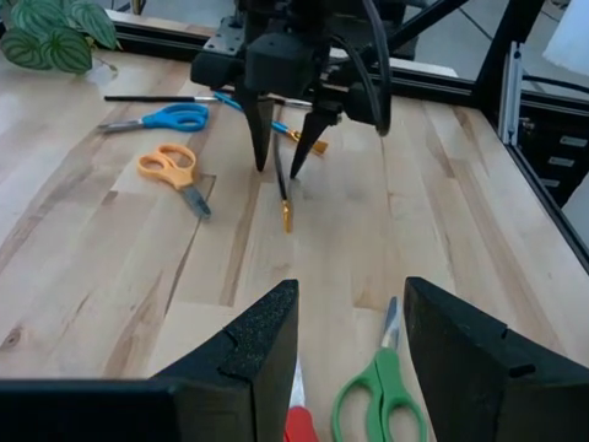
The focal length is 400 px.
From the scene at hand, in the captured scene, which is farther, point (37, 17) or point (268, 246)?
point (37, 17)

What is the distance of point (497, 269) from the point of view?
1.137 ft

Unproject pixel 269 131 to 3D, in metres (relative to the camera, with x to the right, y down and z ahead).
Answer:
(-0.025, -0.091, 0.408)

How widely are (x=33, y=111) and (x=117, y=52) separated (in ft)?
0.659

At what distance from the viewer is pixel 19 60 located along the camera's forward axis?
502 millimetres

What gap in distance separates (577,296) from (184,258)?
33.7 cm

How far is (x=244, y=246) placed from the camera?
33.3 cm

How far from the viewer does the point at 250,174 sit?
40.9 centimetres

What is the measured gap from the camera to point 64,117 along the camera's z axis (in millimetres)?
449

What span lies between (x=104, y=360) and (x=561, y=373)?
25.3 cm

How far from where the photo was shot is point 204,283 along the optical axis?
0.299 meters

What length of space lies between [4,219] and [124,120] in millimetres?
180

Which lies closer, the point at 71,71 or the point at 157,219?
the point at 157,219

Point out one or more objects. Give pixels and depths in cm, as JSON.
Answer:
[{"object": "brush", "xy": [284, 201], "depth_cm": 37.9}]

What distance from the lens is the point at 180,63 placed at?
0.598m

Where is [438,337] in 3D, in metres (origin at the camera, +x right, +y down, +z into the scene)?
(0.030, 0.024, 0.081)

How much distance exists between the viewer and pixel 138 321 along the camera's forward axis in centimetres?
26.9

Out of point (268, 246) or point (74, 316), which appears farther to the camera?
point (268, 246)
